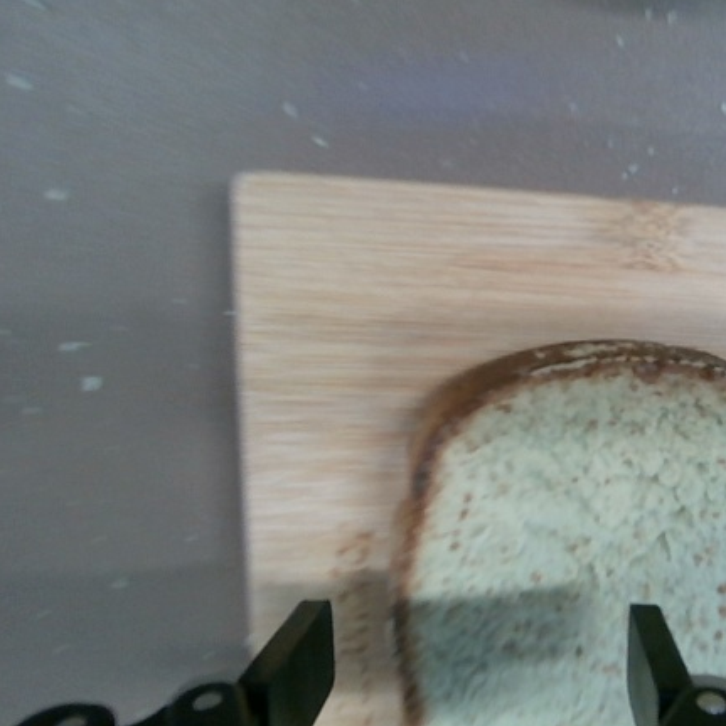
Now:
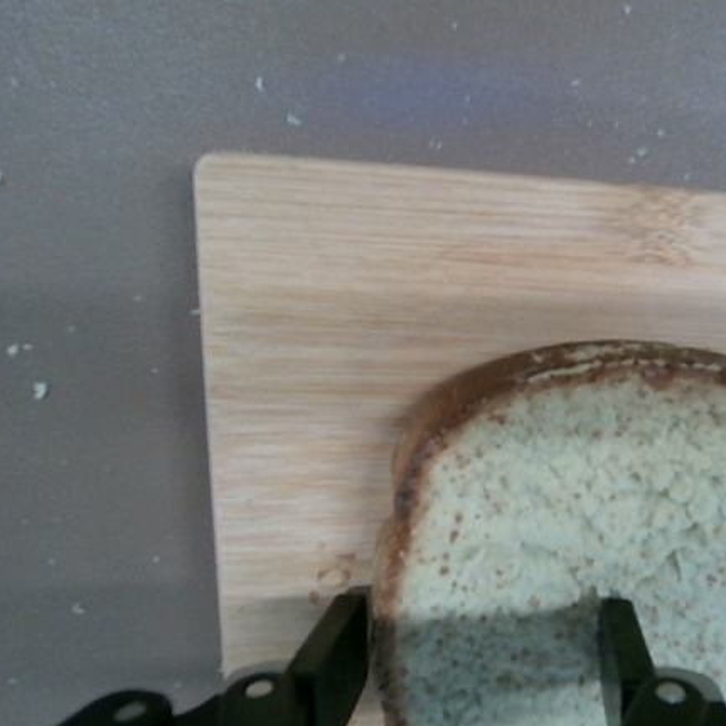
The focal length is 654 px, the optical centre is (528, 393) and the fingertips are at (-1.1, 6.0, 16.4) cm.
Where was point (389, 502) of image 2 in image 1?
[405, 485]
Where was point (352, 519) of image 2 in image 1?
[371, 501]
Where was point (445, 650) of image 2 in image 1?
[454, 620]
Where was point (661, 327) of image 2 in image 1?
[651, 327]
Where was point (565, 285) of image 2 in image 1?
[563, 289]
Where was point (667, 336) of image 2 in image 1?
[657, 335]
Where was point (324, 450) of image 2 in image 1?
[346, 437]
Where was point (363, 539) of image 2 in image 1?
[380, 519]
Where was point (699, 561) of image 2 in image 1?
[687, 542]
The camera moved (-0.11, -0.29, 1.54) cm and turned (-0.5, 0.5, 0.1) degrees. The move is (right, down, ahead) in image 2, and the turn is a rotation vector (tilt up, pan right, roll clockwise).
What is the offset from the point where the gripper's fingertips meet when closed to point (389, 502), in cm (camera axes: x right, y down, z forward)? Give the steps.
In image 1: (405, 485)
Lens distortion: small
Without the rotation = (405, 485) rotated by (0.5, -0.5, -0.1) degrees = (399, 480)
Disparity in y = 480 − 502 = -22 px
Pixels from centre = 480 − 393 = 87 px
Depth = (focal length × move down − pixels from centre × move ahead) / disparity = (654 × (-0.29) − 87 × 1.54) / (-22) = (-189.66 − 133.98) / (-22) = -323.64 / (-22) = 14.7 cm
Right of the camera = (x − centre x) × depth / focal length = (389 − 528) × 14.7 / 654 = -3.1 cm
Down from the camera = (y − centre y) × depth / focal length = (502 − 393) × 14.7 / 654 = 2.4 cm
From the fingertips = (right, down, depth) − fingertips = (-3.1, 2.4, 14.7) − (-1.1, 6.0, 16.4) = (-2.0, -3.6, -1.7) cm
Between the fingers? no
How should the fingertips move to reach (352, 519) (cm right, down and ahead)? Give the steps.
In image 1: (371, 501)
Lens distortion: small
Without the rotation = (371, 501) rotated by (0.5, -0.5, -0.1) degrees = (365, 496)
Disparity in y = 496 − 519 = -23 px
Pixels from centre = 496 − 393 = 103 px
Depth = (focal length × move down − pixels from centre × move ahead) / disparity = (654 × (-0.29) − 103 × 1.54) / (-23) = (-189.66 − 158.62) / (-23) = -348.28 / (-23) = 15.1 cm
Right of the camera = (x − centre x) × depth / focal length = (352 − 528) × 15.1 / 654 = -4.1 cm
Down from the camera = (y − centre y) × depth / focal length = (519 − 393) × 15.1 / 654 = 2.9 cm
From the fingertips = (right, down, depth) − fingertips = (-4.1, 2.9, 15.1) − (-1.1, 6.0, 16.4) = (-3.0, -3.1, -1.3) cm
Between the fingers? no
